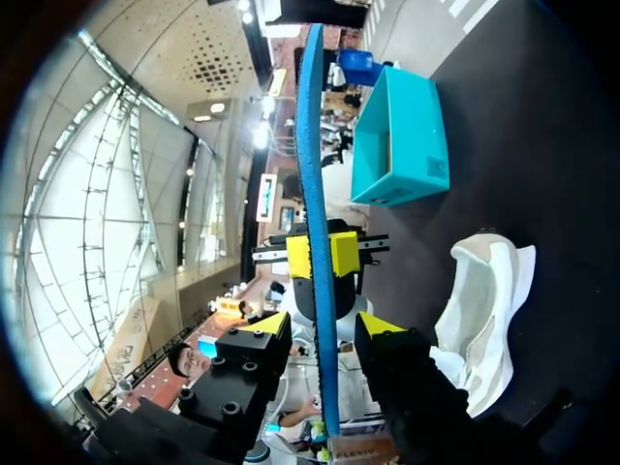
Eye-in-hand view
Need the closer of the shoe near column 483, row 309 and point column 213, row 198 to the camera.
shoe near column 483, row 309
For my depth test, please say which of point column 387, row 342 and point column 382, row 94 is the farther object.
point column 382, row 94
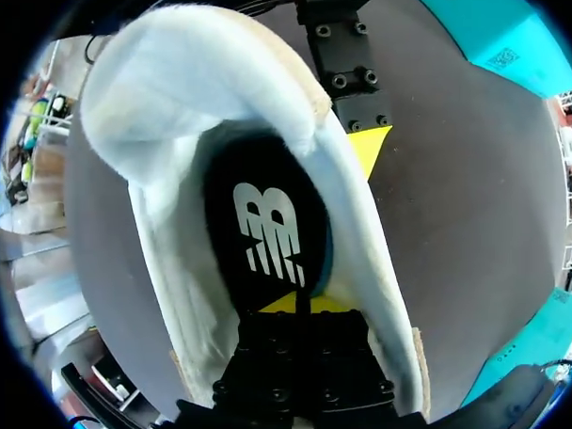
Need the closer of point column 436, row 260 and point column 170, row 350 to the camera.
point column 436, row 260
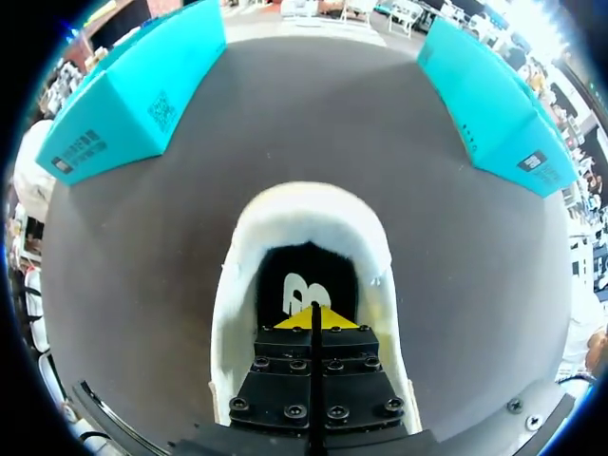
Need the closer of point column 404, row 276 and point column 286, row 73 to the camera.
point column 404, row 276
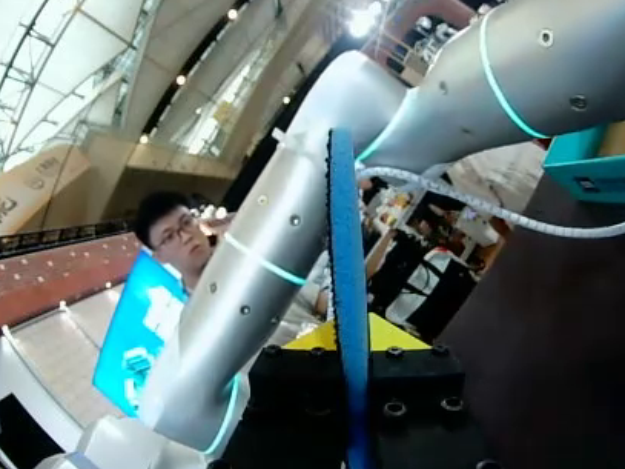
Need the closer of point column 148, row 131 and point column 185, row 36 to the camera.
point column 185, row 36
